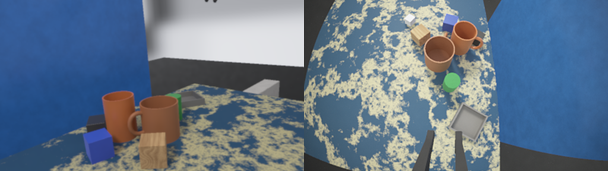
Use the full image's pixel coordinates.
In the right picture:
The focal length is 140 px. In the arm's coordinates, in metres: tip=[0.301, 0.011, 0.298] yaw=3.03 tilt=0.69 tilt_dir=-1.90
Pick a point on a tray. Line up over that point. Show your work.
Tray: at (468, 121)
Going straight down, the gripper lands at: (435, 121)
Gap right in the image ≈ 0.105 m
Gap up in the image ≈ 0.003 m
Image right, in the arm's axes = (cos(yaw), sin(yaw)) = (cos(3.03), sin(3.03)) = (-0.994, 0.111)
Image up, in the arm's axes = (-sin(yaw), cos(yaw)) = (-0.111, -0.994)
Move = gap right × image right + gap up × image up = 0.105 × (-0.994, 0.111) + 0.003 × (-0.111, -0.994) = (-0.105, 0.009) m
New position = tip + move = (0.301, 0.011) + (-0.105, 0.009) = (0.196, 0.020) m
Distance to move = √((-0.105)² + 0.009²) = 0.105 m
Already lined up (within 0.02 m)? 0.105 ≥ 0.02, so no
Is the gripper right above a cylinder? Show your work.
Cylinder: at (451, 82)
Going straight down, the gripper lands at: (435, 121)
Gap right in the image ≈ 0.039 m
Gap up in the image ≈ 0.116 m
Image right, in the arm's axes = (cos(yaw), sin(yaw)) = (cos(3.03), sin(3.03)) = (-0.994, 0.111)
Image up, in the arm's axes = (-sin(yaw), cos(yaw)) = (-0.111, -0.994)
Move = gap right × image right + gap up × image up = 0.039 × (-0.994, 0.111) + 0.116 × (-0.111, -0.994) = (-0.052, -0.111) m
New position = tip + move = (0.301, 0.011) + (-0.052, -0.111) = (0.249, -0.100) m
Distance to move = √((-0.052)² + (-0.111)²) = 0.123 m
Lined up (within 0.02 m)? 0.123 ≥ 0.02, so no
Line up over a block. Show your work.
Block: at (420, 34)
Going straight down, the gripper lands at: (435, 121)
Gap right in the image ≈ -0.069 m
Gap up in the image ≈ 0.278 m
Image right, in the arm's axes = (cos(yaw), sin(yaw)) = (cos(3.03), sin(3.03)) = (-0.994, 0.111)
Image up, in the arm's axes = (-sin(yaw), cos(yaw)) = (-0.111, -0.994)
Move = gap right × image right + gap up × image up = -0.069 × (-0.994, 0.111) + 0.278 × (-0.111, -0.994) = (0.038, -0.284) m
New position = tip + move = (0.301, 0.011) + (0.038, -0.284) = (0.339, -0.273) m
Distance to move = √(0.038² + (-0.284)²) = 0.287 m
Already lined up (within 0.02 m)? 0.287 ≥ 0.02, so no
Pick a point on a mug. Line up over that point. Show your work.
Mug: at (439, 53)
Going straight down, the gripper lands at: (435, 121)
Gap right in the image ≈ 0.000 m
Gap up in the image ≈ 0.236 m
Image right, in the arm's axes = (cos(yaw), sin(yaw)) = (cos(3.03), sin(3.03)) = (-0.994, 0.111)
Image up, in the arm's axes = (-sin(yaw), cos(yaw)) = (-0.111, -0.994)
Move = gap right × image right + gap up × image up = 0.000 × (-0.994, 0.111) + 0.236 × (-0.111, -0.994) = (-0.026, -0.235) m
New position = tip + move = (0.301, 0.011) + (-0.026, -0.235) = (0.275, -0.224) m
Distance to move = √((-0.026)² + (-0.235)²) = 0.236 m
Already lined up (within 0.02 m)? 0.236 ≥ 0.02, so no
